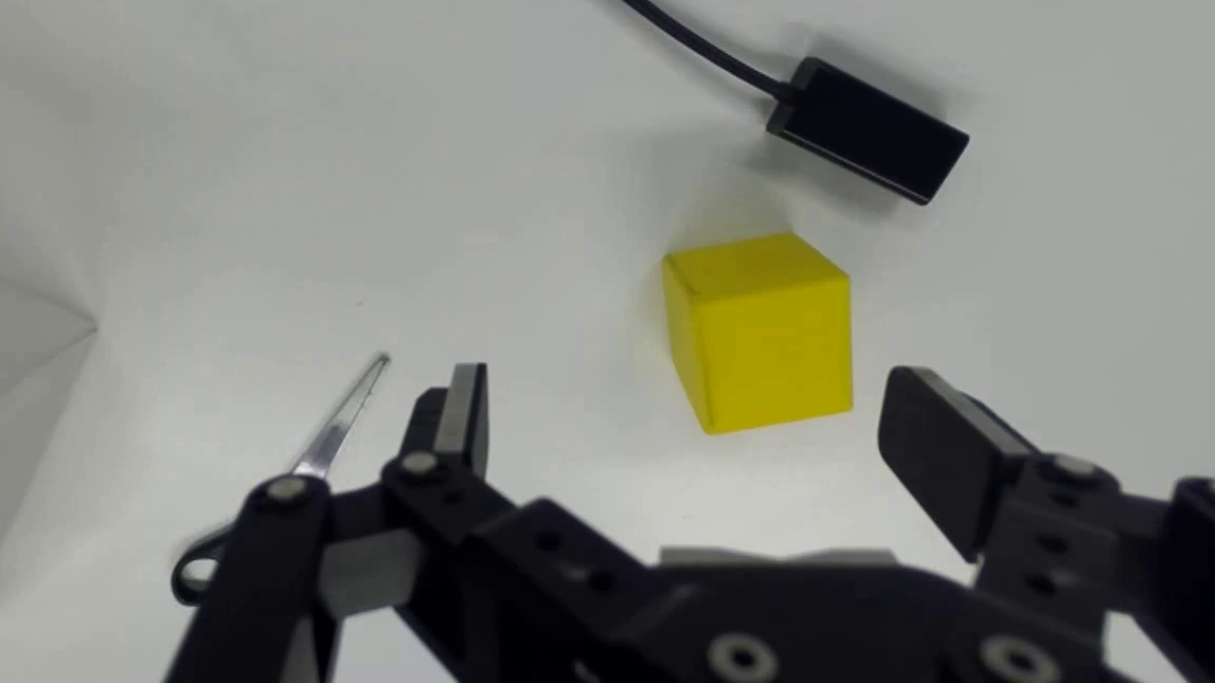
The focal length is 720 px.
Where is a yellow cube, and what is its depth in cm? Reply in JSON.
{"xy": [772, 349], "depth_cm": 23.2}
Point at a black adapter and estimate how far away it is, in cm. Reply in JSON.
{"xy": [868, 130], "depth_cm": 24.3}
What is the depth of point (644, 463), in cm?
30.3
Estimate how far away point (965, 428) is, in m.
0.13
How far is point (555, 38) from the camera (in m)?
0.24
